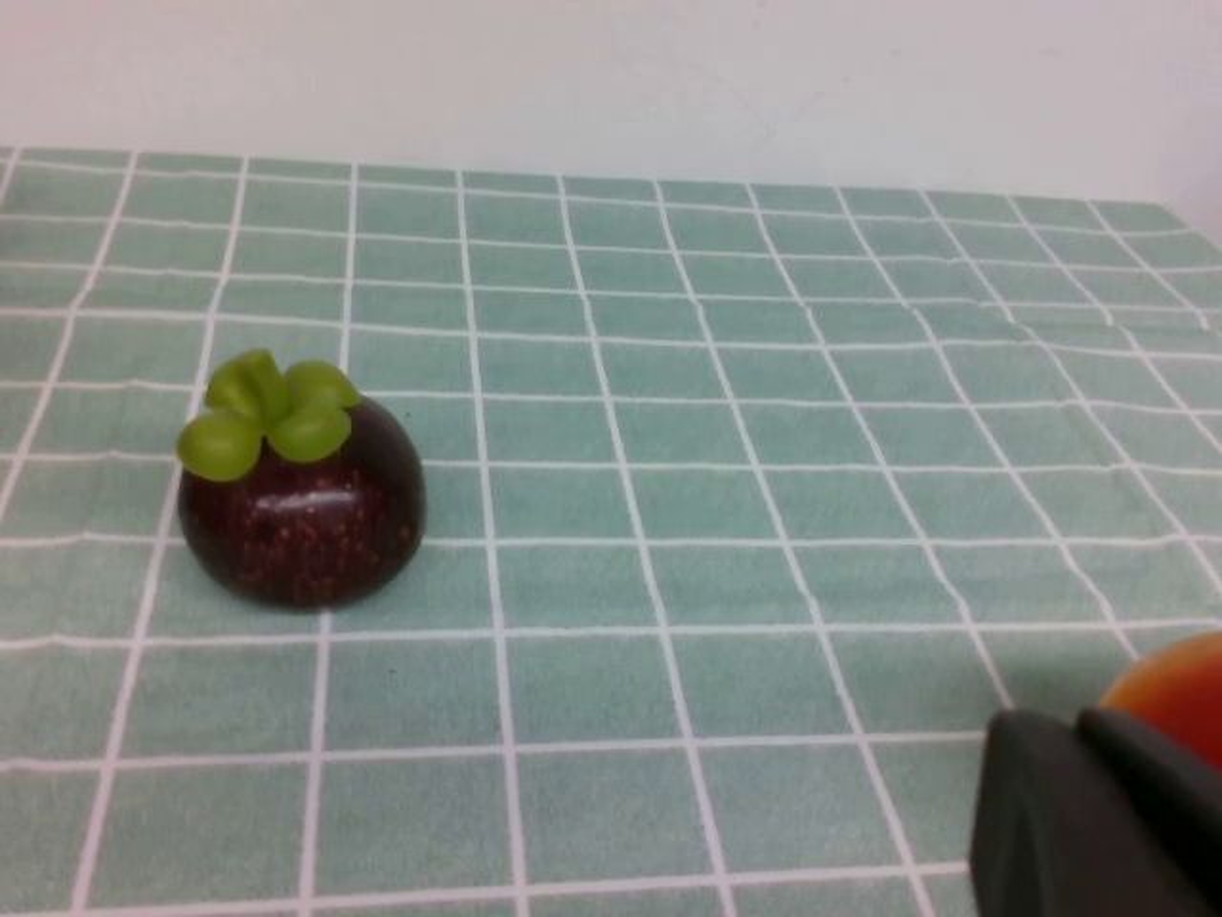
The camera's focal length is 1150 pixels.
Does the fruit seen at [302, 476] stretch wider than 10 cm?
No.
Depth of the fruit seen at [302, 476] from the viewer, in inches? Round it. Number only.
12
